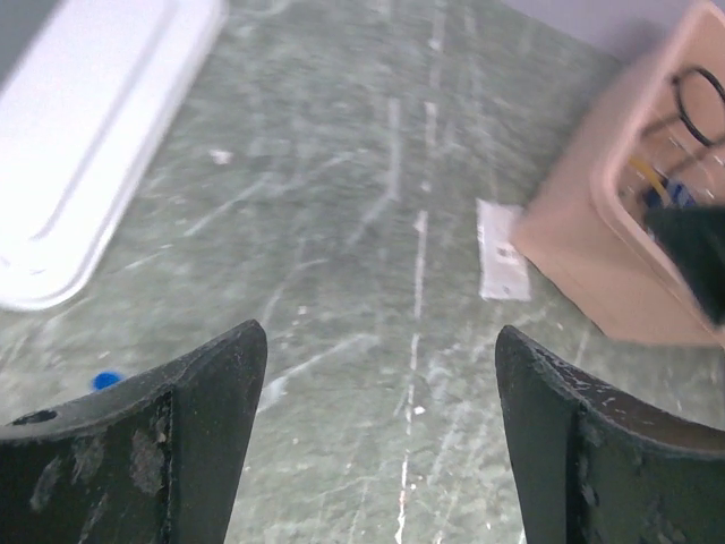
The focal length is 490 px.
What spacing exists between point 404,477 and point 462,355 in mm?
115

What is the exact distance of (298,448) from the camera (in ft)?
1.204

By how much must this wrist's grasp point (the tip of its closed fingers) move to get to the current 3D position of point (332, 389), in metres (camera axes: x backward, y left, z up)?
(-0.236, 0.028, -0.073)

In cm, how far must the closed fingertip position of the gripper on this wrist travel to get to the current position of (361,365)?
25.5

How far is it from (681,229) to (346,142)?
0.911ft

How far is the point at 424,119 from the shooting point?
0.468m

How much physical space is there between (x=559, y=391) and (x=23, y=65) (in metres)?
0.398

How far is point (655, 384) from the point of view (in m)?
0.511

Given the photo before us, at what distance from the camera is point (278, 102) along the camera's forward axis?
41.7 centimetres

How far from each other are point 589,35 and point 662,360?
394mm

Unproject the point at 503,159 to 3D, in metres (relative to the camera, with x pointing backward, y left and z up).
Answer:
(-0.494, -0.146, 0.116)

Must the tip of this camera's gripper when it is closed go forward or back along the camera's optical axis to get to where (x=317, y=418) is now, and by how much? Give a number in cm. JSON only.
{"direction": "forward", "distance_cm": 22.7}

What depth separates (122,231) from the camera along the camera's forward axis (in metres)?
0.355

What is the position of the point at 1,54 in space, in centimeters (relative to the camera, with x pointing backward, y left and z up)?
(-33.9, 23.6, 14.3)

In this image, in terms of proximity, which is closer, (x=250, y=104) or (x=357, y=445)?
(x=357, y=445)

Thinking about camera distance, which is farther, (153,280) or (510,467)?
(510,467)

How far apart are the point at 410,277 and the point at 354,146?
0.411 feet

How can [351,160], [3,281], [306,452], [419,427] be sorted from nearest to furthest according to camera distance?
[3,281], [306,452], [419,427], [351,160]

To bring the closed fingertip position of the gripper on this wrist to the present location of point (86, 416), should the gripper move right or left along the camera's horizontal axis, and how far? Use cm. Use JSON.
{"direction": "left", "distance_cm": 4.9}

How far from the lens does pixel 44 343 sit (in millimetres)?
325

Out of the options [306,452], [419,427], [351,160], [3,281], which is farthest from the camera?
[351,160]

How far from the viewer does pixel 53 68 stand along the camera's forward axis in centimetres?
34.8

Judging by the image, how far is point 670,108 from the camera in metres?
0.521

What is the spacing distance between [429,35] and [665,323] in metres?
0.355

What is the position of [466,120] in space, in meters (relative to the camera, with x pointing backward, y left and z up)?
(-0.487, -0.105, 0.152)

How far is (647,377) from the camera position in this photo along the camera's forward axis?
1.668 feet
